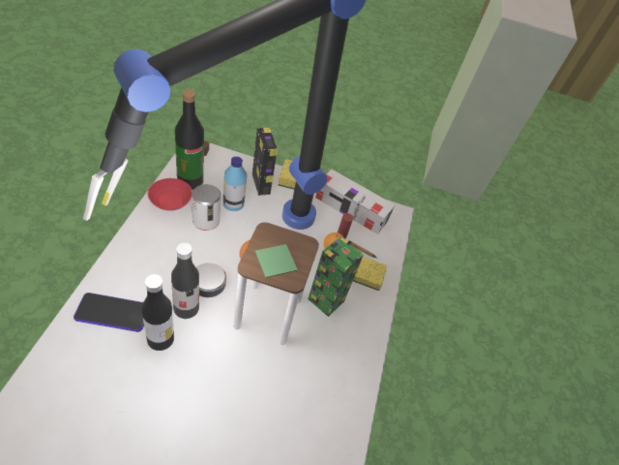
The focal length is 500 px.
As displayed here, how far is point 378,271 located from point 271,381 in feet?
1.35

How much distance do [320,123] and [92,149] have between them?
5.715 feet

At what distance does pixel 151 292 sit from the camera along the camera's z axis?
3.152 feet

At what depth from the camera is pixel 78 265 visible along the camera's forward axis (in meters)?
2.05

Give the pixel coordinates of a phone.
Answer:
[110, 312]

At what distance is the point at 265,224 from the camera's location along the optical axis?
1.09m

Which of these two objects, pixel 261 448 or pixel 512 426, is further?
pixel 512 426

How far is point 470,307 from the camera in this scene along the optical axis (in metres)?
2.25

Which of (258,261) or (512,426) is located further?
(512,426)

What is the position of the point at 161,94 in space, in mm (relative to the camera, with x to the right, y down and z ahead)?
(-255, -237, 859)

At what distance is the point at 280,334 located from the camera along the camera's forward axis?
1146mm

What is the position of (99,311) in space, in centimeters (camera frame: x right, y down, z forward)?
(-48.0, 18.0, 114.1)

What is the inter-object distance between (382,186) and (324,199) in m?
1.24

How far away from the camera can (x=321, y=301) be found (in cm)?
122.7

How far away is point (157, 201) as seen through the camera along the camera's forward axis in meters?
1.38

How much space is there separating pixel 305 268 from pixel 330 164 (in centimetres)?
174.0

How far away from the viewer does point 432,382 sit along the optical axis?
1.98 m

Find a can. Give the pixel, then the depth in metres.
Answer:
(211,280), 1.213 metres

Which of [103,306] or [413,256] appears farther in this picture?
[413,256]

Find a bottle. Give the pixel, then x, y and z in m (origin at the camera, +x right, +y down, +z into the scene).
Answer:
[158,316], at (-0.305, 0.169, 1.008)
